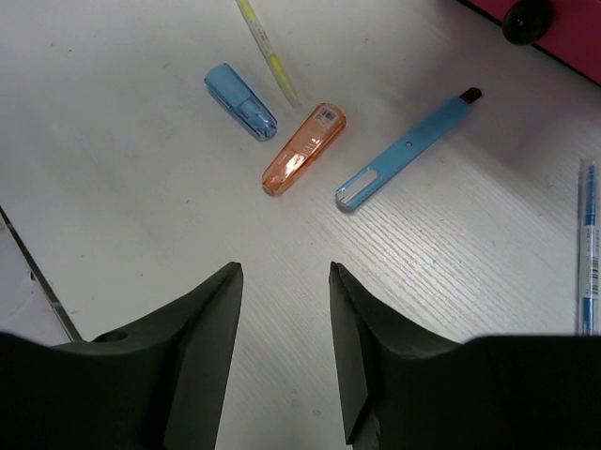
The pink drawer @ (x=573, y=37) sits 265mm from the gripper's fingertips.
